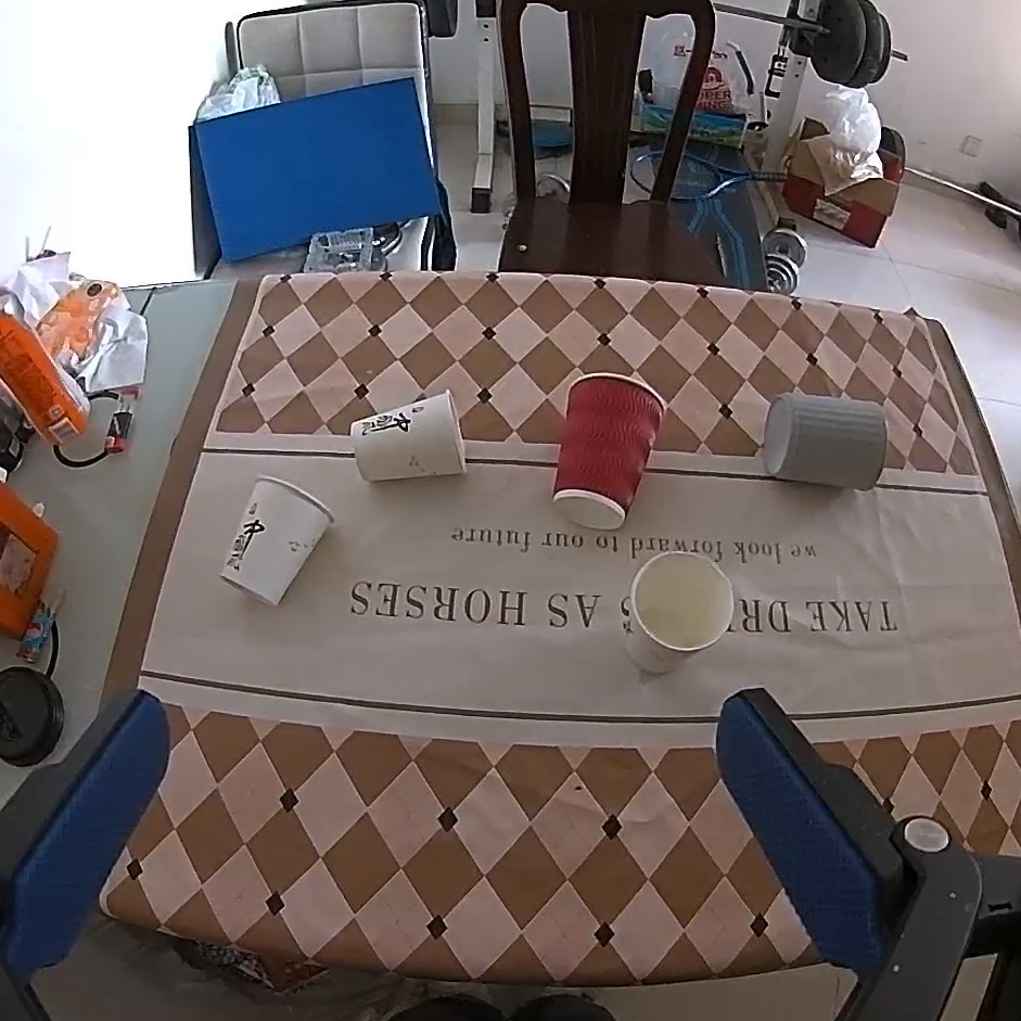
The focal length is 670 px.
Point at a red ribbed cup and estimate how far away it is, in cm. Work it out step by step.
Pixel: (605, 449)
Edges: (582, 526), (623, 375)
Size in pixels = sqrt((623 - 582)**2 + (526 - 375)**2) = 156 px
Real size ~ 13.2 cm
Distance = focal length * real size / size in pixels = 670 * 13.2 / 156 = 56.7 cm
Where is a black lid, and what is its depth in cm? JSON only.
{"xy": [23, 715], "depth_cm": 48.3}
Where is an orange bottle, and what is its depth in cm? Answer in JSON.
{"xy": [17, 355], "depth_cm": 54.1}
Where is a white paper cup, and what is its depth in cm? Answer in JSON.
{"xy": [679, 610], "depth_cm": 44.5}
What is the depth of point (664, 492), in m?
0.59
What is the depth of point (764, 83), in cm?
185.3
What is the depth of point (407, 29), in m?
1.10
